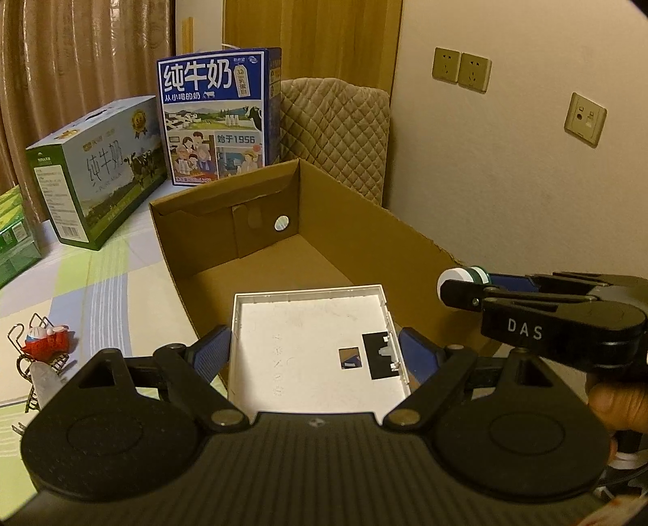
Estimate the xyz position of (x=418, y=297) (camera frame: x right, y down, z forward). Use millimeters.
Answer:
(109, 43, 308)

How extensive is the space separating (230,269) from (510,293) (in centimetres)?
35.8

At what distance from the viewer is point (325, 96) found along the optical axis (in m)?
0.651

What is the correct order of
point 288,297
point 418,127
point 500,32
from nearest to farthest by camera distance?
point 288,297, point 500,32, point 418,127

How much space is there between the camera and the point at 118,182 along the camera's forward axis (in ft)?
1.492

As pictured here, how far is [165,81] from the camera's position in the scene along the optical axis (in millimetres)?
448

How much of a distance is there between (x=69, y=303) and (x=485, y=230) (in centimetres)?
90.4

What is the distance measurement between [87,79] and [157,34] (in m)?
0.371

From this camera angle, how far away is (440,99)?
26.57 inches

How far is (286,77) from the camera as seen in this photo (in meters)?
0.614

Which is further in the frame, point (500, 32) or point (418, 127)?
point (418, 127)

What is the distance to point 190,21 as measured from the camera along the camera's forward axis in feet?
2.148

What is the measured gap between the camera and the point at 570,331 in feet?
0.269

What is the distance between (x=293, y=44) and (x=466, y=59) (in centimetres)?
42.1

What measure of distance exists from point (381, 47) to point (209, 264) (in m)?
0.734

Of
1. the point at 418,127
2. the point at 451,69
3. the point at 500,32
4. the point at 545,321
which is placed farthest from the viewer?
the point at 418,127

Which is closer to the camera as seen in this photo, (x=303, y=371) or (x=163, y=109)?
(x=303, y=371)

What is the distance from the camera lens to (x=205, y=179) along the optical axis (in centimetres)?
58.1

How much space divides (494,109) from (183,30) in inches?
37.24

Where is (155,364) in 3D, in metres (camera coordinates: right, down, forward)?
(-0.052, 0.035, 0.083)

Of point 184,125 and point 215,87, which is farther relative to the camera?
point 184,125

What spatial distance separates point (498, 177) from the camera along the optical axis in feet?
2.036

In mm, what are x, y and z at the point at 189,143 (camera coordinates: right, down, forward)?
(-251, -225, 531)
